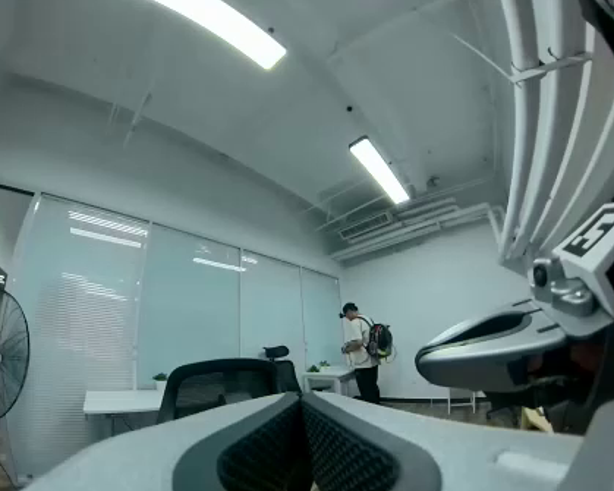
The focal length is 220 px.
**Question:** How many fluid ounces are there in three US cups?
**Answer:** There are 24 US fluid ounces in three US cups.

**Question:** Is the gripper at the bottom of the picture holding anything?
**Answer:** No, nothing can be seen held in the gripper.

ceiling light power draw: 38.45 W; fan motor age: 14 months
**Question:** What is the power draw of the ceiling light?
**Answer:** 38.45 W

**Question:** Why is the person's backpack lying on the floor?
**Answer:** It isn't; they're wearing it.

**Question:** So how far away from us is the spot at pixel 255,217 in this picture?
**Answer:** 9.6 ft

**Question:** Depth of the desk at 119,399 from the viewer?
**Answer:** 3.4 ft

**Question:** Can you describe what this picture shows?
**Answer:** A wide-angle view from a gripper shows a white office with glass partitions, desks, chairs, a fan and ceiling lights, with a person standing in the background and another robotic gripper on the right.

